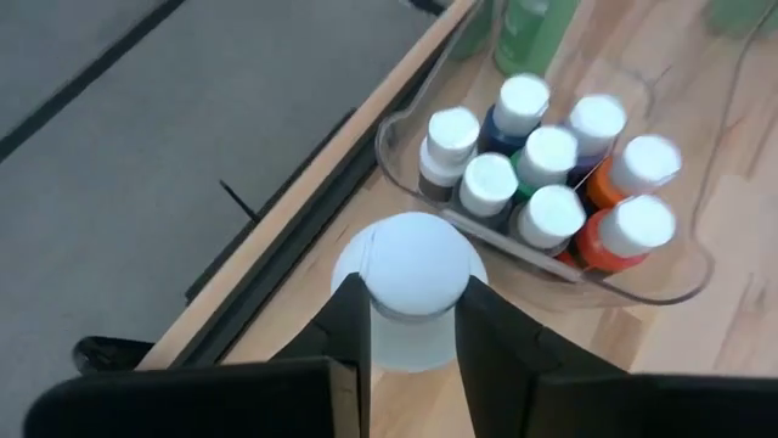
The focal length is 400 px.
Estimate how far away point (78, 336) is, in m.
1.06
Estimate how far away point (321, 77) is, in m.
1.37
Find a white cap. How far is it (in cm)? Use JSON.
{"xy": [636, 230], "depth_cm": 18.2}
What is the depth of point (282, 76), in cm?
137.4
